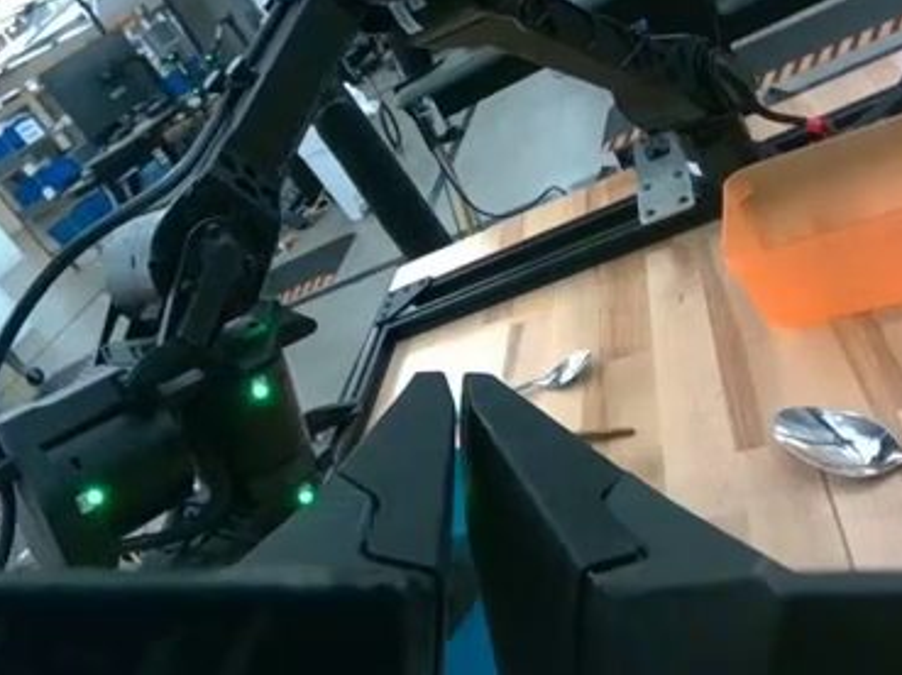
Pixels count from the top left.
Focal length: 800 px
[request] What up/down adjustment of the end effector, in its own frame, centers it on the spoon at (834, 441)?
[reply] Go 17.5 cm down.
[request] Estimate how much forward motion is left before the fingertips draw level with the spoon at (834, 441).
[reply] I'd say 26.6 cm.
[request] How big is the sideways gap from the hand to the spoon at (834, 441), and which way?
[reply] 22.9 cm to the right, approximately.
